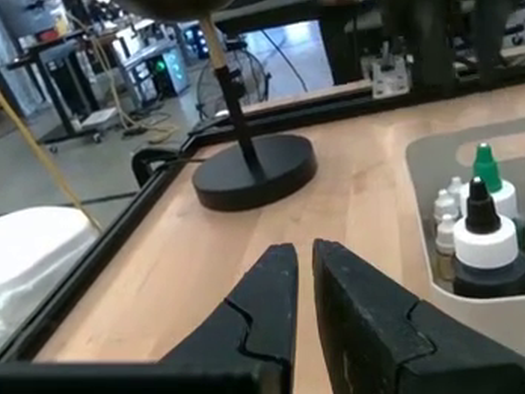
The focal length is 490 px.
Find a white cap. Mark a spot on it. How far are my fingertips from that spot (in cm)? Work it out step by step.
Where the fingertips would meet: pixel (299, 254), depth ≈ 11.0 cm
White cap: pixel (483, 251), depth ≈ 22.3 cm
Forward = object depth - fingertip depth = 22.3 - 11.0 = 11.3 cm
Right of the fingertips ≈ 9.5 cm
Down from the fingertips ≈ 1.9 cm
Straight-line distance = √(forward² + right² + down²) = √(11.3² + 9.5² + 1.9²) = 14.9 cm
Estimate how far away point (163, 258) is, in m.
0.506
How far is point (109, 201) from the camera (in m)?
3.003
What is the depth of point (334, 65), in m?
1.141
